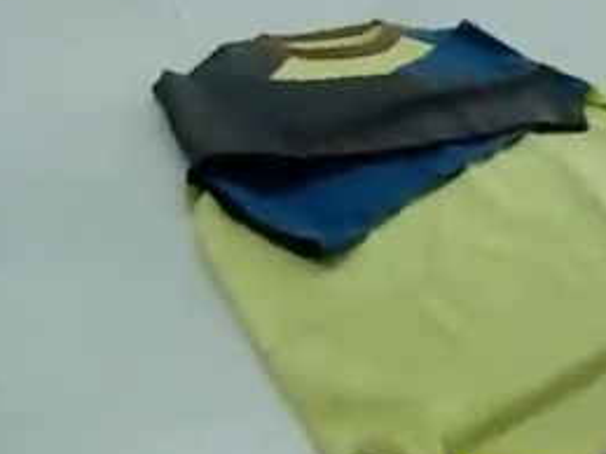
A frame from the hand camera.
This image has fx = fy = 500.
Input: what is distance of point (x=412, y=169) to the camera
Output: Close to 280 millimeters.
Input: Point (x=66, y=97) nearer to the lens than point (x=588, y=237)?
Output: No
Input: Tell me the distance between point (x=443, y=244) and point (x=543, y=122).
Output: 157 millimeters or so.
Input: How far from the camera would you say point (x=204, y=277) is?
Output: It's about 229 millimeters away.
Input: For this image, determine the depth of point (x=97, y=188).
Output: 281 millimeters from the camera.
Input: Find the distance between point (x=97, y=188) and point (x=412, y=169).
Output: Around 188 millimeters.
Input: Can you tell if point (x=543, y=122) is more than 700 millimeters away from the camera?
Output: No
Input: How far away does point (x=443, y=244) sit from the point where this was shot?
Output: Somewhere near 241 millimeters.
